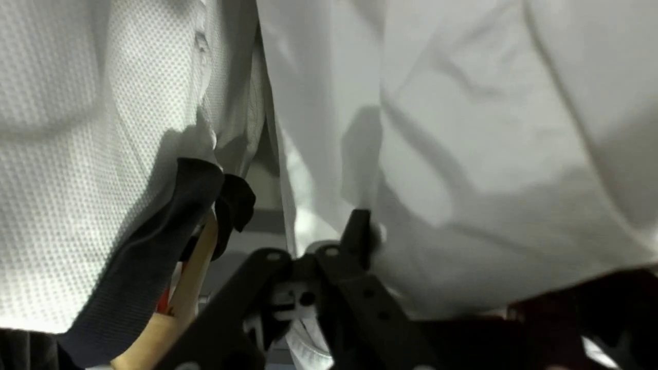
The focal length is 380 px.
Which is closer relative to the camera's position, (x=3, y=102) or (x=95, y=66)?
(x=3, y=102)

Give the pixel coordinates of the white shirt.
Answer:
(488, 129)

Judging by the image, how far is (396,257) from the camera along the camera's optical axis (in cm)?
13.7

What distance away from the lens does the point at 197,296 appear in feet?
0.857

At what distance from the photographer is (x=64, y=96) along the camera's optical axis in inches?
5.71

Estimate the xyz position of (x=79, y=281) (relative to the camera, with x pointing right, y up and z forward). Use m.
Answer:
(-0.107, -0.040, 0.160)

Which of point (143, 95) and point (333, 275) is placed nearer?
point (333, 275)

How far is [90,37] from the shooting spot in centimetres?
15.5

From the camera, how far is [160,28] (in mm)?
201

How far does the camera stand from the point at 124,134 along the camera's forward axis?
0.623 feet

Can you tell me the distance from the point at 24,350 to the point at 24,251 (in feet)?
0.228

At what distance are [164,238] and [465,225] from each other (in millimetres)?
154

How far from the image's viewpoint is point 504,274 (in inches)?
4.19

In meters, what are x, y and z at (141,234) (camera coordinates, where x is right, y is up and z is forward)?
(-0.095, -0.023, 0.189)

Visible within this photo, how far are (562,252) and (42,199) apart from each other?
0.571 feet

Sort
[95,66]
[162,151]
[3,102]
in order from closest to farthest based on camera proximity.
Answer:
1. [3,102]
2. [95,66]
3. [162,151]

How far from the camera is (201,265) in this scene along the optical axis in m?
0.267

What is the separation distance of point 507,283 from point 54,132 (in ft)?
0.539

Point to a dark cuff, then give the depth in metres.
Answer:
[154, 273], 0.195 metres
